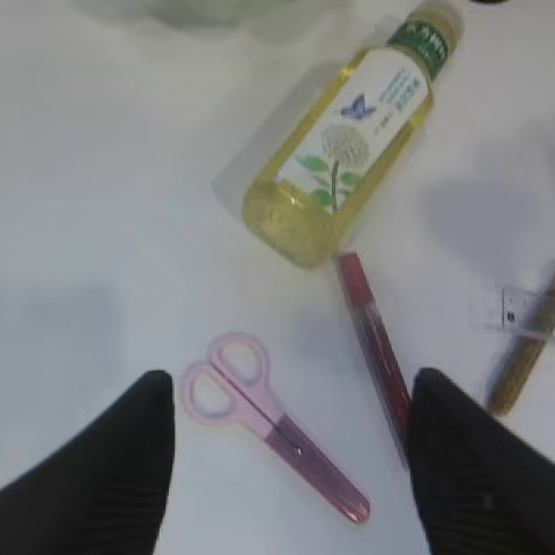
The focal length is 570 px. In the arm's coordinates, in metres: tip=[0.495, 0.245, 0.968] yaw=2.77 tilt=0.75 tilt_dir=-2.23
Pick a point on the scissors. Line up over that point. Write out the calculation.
Scissors: at (254, 407)
Where the gripper would land: (188, 442)
Offset right in the image ≈ 0.035 m
Offset up in the image ≈ 0.019 m
Image right, in the arm's axes = (cos(yaw), sin(yaw)) = (cos(2.77), sin(2.77)) = (-0.932, 0.363)
Image up, in the arm's axes = (-sin(yaw), cos(yaw)) = (-0.363, -0.932)
Move = offset right × image right + offset up × image up = 0.035 × (-0.932, 0.363) + 0.019 × (-0.363, -0.932) = (-0.040, -0.005) m
Goal = tip + move = (0.495, 0.245) + (-0.040, -0.005) = (0.455, 0.240) m
Length of the move = √((-0.040)² + (-0.005)²) = 0.040 m
Lined up to begin with (within 0.02 m)? 0.040 ≥ 0.02, so no
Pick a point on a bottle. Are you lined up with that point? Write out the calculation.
Bottle: at (303, 201)
Where the gripper would land: (188, 442)
Offset right in the image ≈ 0.045 m
Offset up in the image ≈ 0.119 m
Image right, in the arm's axes = (cos(yaw), sin(yaw)) = (cos(2.77), sin(2.77)) = (-0.932, 0.363)
Image up, in the arm's axes = (-sin(yaw), cos(yaw)) = (-0.363, -0.932)
Move = offset right × image right + offset up × image up = 0.045 × (-0.932, 0.363) + 0.119 × (-0.363, -0.932) = (-0.085, -0.095) m
Goal = tip + move = (0.495, 0.245) + (-0.085, -0.095) = (0.410, 0.150) m
Length of the move = √((-0.085)² + (-0.095)²) = 0.127 m
Lined up (within 0.02 m)? 0.127 ≥ 0.02, so no
